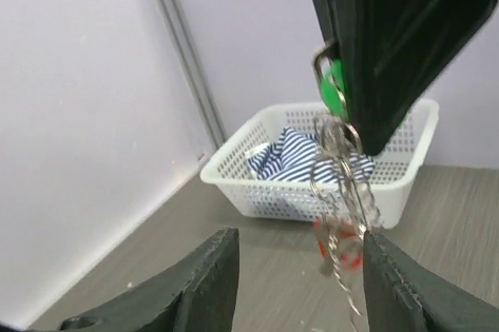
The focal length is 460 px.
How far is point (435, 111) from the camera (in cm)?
73.6
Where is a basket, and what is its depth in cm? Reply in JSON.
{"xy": [265, 198], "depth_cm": 71.0}
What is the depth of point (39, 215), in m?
0.72
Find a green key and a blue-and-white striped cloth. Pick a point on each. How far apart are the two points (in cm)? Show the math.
Green key: pixel (333, 77), depth ≈ 18.3 cm
Blue-and-white striped cloth: pixel (280, 163), depth ≈ 82.1 cm
Gap in the image plane ≈ 5.9 cm
Depth gap = 82.1 - 18.3 = 63.8 cm
Straight-line distance = √(gap in the image plane² + depth gap²) = √(5.9² + 63.8²) = 64.1 cm
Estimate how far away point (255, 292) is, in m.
0.64
